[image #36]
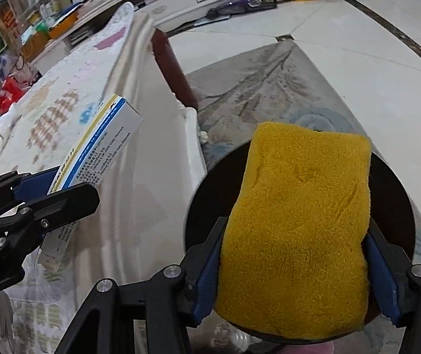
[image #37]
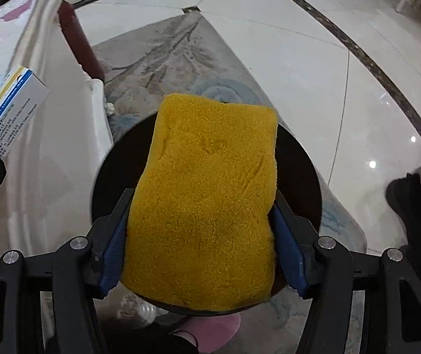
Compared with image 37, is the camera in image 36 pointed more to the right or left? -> left
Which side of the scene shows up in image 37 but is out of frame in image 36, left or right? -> right
